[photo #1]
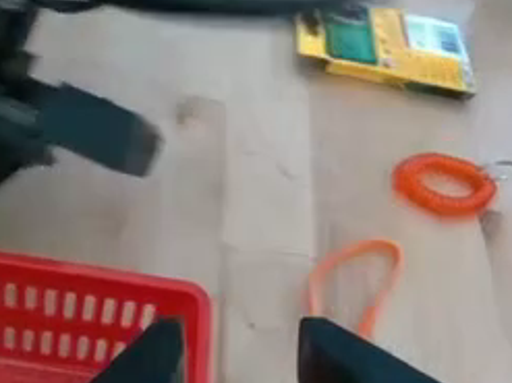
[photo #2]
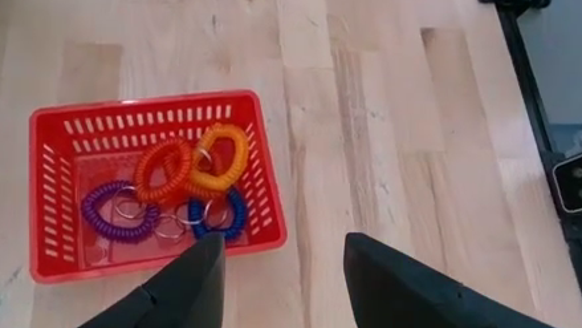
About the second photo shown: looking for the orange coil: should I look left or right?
Left

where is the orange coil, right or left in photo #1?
Right

